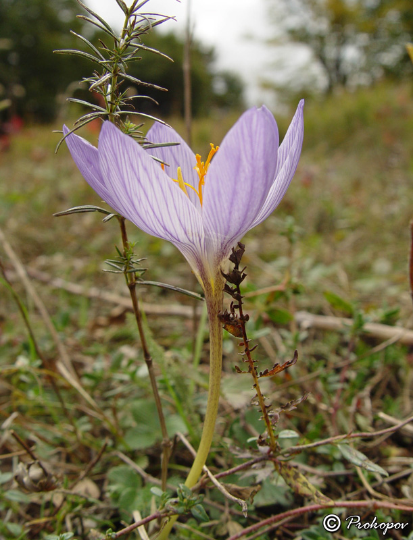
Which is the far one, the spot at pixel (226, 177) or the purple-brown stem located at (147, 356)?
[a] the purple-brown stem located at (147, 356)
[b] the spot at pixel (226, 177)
a
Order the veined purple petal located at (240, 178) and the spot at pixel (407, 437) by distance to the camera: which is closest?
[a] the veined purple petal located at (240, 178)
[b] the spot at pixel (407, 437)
a
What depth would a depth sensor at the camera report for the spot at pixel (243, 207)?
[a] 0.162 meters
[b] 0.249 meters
a
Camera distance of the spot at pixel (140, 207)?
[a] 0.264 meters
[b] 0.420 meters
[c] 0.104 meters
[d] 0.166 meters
d
